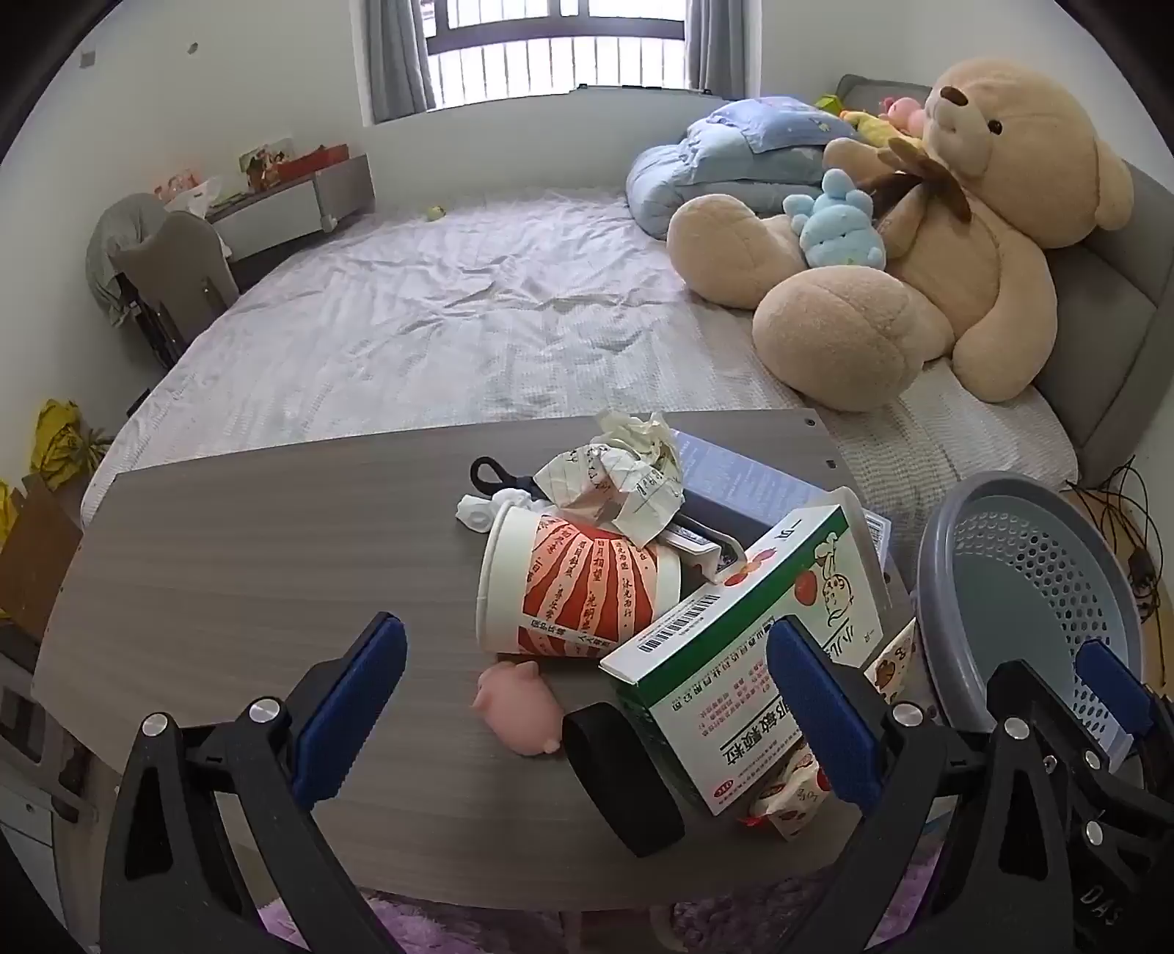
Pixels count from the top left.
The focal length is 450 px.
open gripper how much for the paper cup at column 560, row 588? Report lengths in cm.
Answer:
It measures about 7.2 cm.
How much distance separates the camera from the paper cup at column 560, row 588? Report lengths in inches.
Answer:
The depth is 6.8 in.
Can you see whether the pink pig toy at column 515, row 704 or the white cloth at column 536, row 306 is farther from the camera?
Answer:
My answer is the white cloth.
